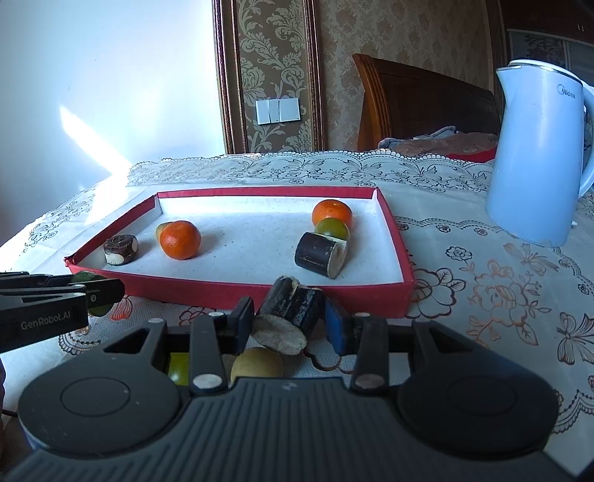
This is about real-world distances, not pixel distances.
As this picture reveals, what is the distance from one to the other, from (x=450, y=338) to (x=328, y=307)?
0.060 m

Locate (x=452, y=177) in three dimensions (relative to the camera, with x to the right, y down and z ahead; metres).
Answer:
(0.323, -0.112, 0.467)

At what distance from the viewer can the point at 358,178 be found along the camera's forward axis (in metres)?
0.469

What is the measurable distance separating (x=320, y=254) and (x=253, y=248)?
9.2cm

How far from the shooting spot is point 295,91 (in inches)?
37.64

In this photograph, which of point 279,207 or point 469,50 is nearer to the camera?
point 279,207

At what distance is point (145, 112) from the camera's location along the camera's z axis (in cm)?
78.9

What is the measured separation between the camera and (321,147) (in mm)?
1112

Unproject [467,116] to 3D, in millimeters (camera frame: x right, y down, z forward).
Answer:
(1250, -820, 1503)

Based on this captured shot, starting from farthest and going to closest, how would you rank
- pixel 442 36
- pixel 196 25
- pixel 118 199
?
pixel 442 36 → pixel 196 25 → pixel 118 199

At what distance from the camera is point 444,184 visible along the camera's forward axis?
0.431 m

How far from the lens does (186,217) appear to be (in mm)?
372

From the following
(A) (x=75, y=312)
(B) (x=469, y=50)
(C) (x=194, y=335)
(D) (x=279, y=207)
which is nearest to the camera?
(C) (x=194, y=335)

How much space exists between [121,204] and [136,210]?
0.518ft

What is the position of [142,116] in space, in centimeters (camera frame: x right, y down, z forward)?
(-49.8, -40.3, 78.9)

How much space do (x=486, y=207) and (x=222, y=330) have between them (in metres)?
0.403

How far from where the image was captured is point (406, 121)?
1182mm

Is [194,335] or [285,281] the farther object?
[285,281]

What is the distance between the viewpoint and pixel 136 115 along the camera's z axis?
78.0 centimetres

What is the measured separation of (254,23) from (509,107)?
0.883 metres

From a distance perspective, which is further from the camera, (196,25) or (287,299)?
(196,25)

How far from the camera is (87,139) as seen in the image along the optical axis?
2.389 ft

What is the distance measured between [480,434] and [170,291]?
217 mm
